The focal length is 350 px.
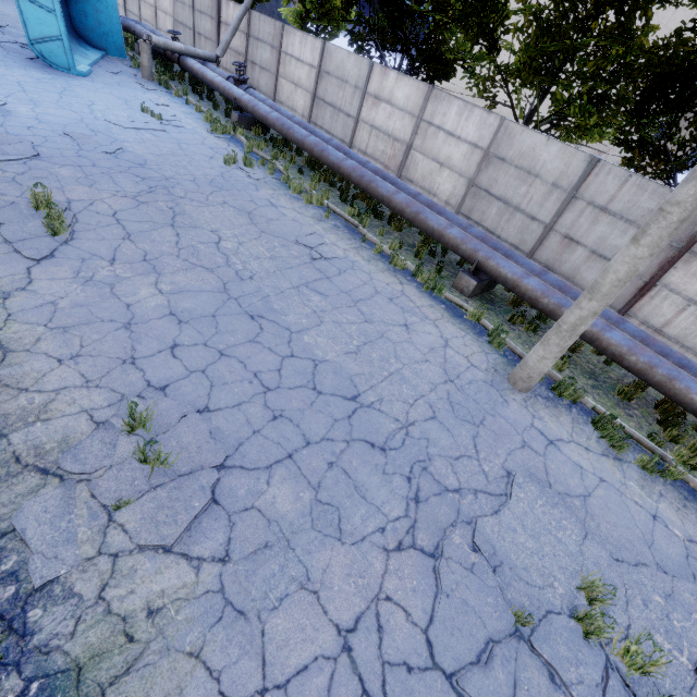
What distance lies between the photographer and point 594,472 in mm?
5887

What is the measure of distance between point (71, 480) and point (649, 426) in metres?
9.99

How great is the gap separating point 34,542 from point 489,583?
457 centimetres

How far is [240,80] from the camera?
1520 cm

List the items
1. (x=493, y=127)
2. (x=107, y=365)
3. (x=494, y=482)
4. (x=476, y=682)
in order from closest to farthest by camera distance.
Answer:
(x=476, y=682)
(x=107, y=365)
(x=494, y=482)
(x=493, y=127)

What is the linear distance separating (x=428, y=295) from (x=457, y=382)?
296cm

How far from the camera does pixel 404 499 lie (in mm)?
4488

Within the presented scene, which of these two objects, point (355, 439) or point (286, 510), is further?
point (355, 439)

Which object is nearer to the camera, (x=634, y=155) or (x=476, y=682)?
(x=476, y=682)

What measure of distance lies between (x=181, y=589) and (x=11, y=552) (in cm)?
147

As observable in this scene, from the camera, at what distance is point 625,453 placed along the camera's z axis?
6.50 meters

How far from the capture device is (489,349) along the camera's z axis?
775cm

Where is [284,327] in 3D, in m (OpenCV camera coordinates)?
(-1.15, -0.38, 6.27)

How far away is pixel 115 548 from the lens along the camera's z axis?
3.26 meters

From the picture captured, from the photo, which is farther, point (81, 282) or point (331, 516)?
point (81, 282)

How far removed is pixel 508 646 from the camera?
11.8ft

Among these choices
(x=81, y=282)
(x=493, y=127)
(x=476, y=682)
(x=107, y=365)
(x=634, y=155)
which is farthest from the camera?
(x=634, y=155)

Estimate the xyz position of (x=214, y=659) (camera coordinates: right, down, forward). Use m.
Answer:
(-1.12, 2.60, 2.91)

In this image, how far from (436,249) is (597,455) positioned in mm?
6850

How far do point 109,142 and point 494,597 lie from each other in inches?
530

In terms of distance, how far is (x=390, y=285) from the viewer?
856 centimetres

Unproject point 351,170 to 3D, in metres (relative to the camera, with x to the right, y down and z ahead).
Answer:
(0.09, -5.60, 10.96)

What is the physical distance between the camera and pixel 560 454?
19.5 feet
